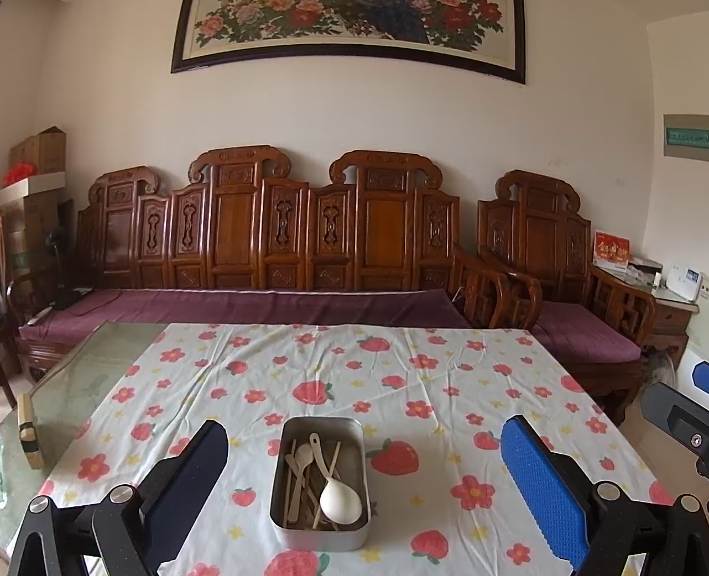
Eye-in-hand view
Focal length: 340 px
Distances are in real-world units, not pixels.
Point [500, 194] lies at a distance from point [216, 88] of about 5 feet.
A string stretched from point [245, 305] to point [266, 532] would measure 4 feet.
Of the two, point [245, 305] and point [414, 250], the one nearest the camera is point [245, 305].
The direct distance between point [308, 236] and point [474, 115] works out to 3 feet.
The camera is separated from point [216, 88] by 5 feet.
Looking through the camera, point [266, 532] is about 1 foot away.
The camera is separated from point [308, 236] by 5 feet.
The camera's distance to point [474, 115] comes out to 5 feet.
